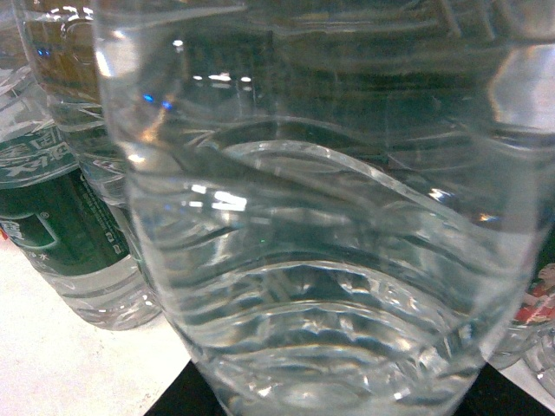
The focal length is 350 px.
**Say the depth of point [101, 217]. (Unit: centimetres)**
15.5

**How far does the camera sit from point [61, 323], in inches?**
8.8

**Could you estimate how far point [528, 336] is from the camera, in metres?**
0.146

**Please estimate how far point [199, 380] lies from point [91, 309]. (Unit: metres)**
0.167

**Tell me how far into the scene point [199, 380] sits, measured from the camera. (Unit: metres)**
0.065

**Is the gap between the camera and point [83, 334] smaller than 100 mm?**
No

